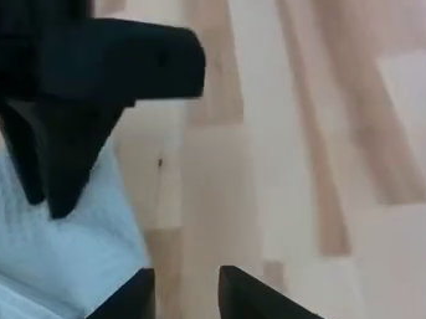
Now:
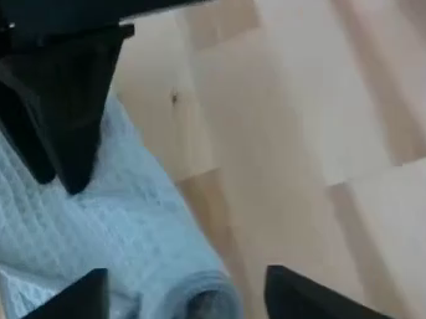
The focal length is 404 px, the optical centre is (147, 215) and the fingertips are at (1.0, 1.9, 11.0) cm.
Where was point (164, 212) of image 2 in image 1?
[125, 248]
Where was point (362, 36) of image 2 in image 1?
[318, 150]
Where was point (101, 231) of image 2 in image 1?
[71, 253]
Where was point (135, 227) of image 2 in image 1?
[100, 256]
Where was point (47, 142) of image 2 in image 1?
[45, 171]
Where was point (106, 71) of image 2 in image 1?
[105, 126]
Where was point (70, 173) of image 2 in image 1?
[56, 201]
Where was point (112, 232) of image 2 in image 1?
[80, 256]
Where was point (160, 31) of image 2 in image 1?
[161, 104]
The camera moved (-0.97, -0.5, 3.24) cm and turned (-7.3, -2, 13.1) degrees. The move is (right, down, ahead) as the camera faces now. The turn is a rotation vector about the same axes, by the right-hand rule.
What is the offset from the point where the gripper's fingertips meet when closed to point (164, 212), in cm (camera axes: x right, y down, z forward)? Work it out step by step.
Match in image 1: (125, 248)
Lens distortion: small
With the camera's turn undone = (125, 248) rotated by (7.3, 2, -13.1) degrees = (141, 199)
Shift in x = 141 − 164 = -23 px
Pixels from centre = 141 − 147 = -6 px
Depth = (focal length × move right − pixels from centre × move ahead) ÷ shift = (404 × (-0.97) − (-6) × 3.24) ÷ (-23) = (-391.88 − (-19.44)) ÷ (-23) = -372.44 ÷ (-23) = 16.2 cm
Right of the camera = (x − centre x) × depth ÷ focal length = (164 − 147) × 16.2 ÷ 404 = 0.7 cm
Down from the camera = (y − centre y) × depth ÷ focal length = (212 − 215) × 16.2 ÷ 404 = -0.1 cm
Offset = (right, down, depth) − fingertips = (0.7, -0.1, 16.2) − (1.0, 1.9, 11.0) = (-0.3, -2.0, 5.2) cm
Between the fingers? no
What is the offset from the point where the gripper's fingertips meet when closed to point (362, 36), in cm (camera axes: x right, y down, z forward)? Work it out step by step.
Match in image 1: (318, 150)
Lens distortion: small
With the camera's turn undone = (318, 150) rotated by (7.3, 2, -13.1) degrees = (315, 54)
Shift in x = 315 − 362 = -47 px
Pixels from centre = 315 − 147 = 168 px
Depth = (focal length × move right − pixels from centre × move ahead) ÷ shift = (404 × (-0.97) − 168 × 3.24) ÷ (-47) = (-391.88 − 544.32) ÷ (-47) = -936.2 ÷ (-47) = 19.9 cm
Right of the camera = (x − centre x) × depth ÷ focal length = (362 − 147) × 19.9 ÷ 404 = 10.6 cm
Down from the camera = (y − centre y) × depth ÷ focal length = (36 − 215) × 19.9 ÷ 404 = -8.8 cm
Offset = (right, down, depth) − fingertips = (10.6, -8.8, 19.9) − (1.0, 1.9, 11.0) = (9.6, -10.7, 8.9) cm
Between the fingers? no
